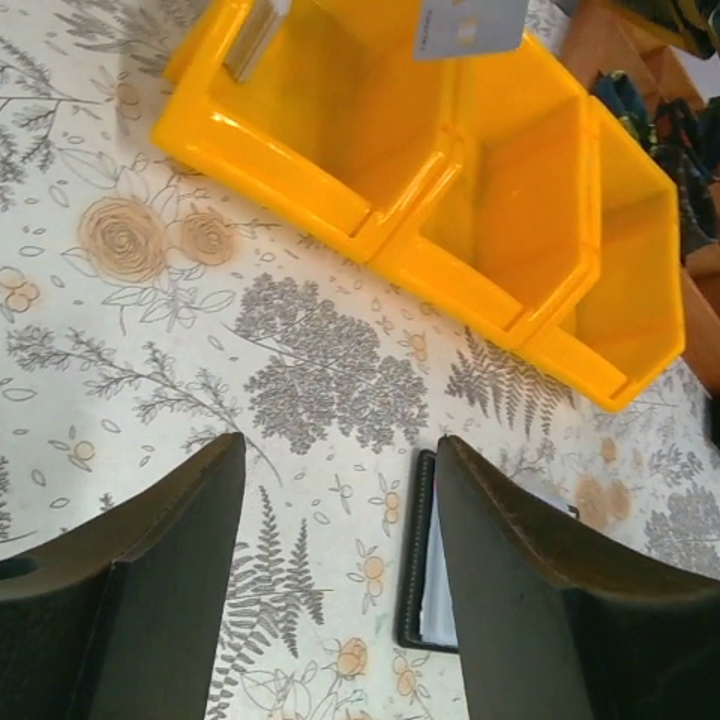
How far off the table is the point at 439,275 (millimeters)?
Measured up from the table, the point at 439,275 is at 42 millimetres.

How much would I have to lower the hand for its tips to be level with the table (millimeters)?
The fingertips are 145 millimetres off the table.

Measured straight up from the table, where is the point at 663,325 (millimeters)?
Measured up from the table, the point at 663,325 is at 66 millimetres.

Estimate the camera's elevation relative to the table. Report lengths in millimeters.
The lens's height over the table is 262 millimetres.

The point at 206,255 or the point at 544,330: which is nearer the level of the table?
Of the point at 206,255 and the point at 544,330, the point at 206,255 is lower.

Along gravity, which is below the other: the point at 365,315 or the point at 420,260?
Of the point at 365,315 and the point at 420,260, the point at 365,315 is lower.

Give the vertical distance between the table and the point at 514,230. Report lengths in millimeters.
Relative to the table, the height of the point at 514,230 is 27 millimetres.

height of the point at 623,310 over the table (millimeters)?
Measured up from the table, the point at 623,310 is at 37 millimetres.

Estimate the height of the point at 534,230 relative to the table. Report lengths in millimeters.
Relative to the table, the height of the point at 534,230 is 43 millimetres.

